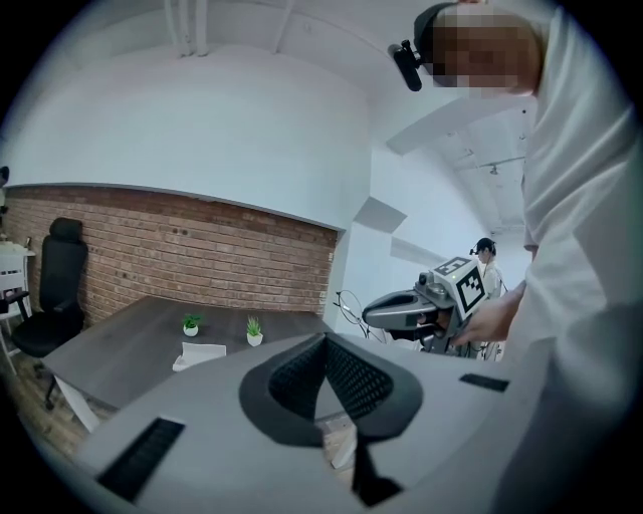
Question: Estimate how far from the lens the surface at column 414, row 172 is.
Answer: approximately 1431 mm

Question: Estimate how far from the lens the surface at column 237, row 219 is.
Answer: approximately 916 mm

Question: Estimate how far from the lens the surface at column 262, row 305 is.
Answer: approximately 1003 mm

